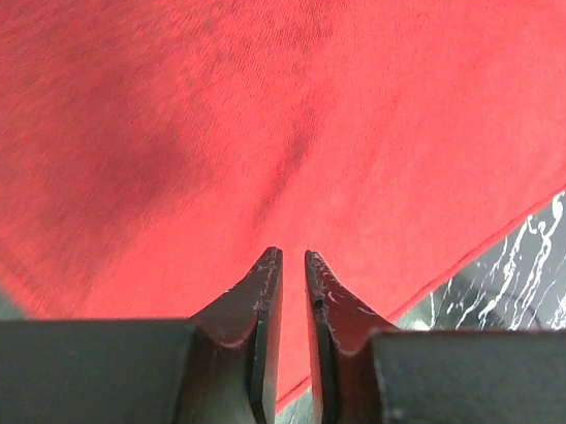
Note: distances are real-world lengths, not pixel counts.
<question>How far from the point at (503, 0) is the point at (304, 68)?</question>
<answer>about 13.1 centimeters</answer>
<question>Find the real distance, not the image one, between the point at (294, 341) and the point at (184, 348).</question>
<answer>about 22.3 centimeters</answer>
<question>How distant is the point at (40, 333) from the point at (13, 201)?</question>
<answer>about 13.8 centimeters</answer>
<question>Compare the point at (503, 0) with the point at (104, 202): which one is closer to the camera?</question>
<answer>the point at (104, 202)</answer>
<question>How far back from the lens is the point at (13, 201)?</question>
<answer>about 14.8 centimeters</answer>
